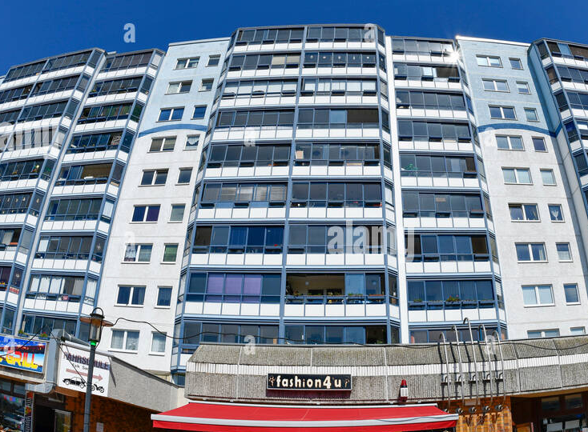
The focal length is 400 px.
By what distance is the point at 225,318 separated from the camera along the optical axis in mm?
24825

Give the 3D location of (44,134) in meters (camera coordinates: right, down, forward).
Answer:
(-20.11, -6.22, 39.87)

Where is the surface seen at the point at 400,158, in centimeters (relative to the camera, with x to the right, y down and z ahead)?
(781, -404, 2847)

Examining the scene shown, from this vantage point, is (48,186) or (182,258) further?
(48,186)

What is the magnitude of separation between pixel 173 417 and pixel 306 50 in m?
29.9

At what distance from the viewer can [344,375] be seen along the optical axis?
13.8 m

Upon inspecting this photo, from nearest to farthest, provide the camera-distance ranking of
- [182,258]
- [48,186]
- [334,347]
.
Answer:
[334,347] → [182,258] → [48,186]

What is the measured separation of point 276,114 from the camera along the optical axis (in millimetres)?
31362

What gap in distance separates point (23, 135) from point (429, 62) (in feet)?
115

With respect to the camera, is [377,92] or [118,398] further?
[377,92]

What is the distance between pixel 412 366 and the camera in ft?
43.8

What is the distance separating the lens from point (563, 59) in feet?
106

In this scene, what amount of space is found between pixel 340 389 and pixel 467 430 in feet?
15.5

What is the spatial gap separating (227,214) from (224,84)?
11.5m

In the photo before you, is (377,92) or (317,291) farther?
(377,92)

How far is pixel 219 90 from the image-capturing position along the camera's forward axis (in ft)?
112

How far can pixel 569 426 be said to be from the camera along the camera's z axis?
45.9ft

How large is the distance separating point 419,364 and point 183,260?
19.4 metres

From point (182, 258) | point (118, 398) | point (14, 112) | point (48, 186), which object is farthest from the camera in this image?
point (14, 112)

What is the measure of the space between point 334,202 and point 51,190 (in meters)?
23.6

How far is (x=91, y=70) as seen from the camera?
139ft

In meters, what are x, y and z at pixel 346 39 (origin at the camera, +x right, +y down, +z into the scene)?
(4.77, -14.02, 34.81)

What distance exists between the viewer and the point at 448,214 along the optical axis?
26.0 metres
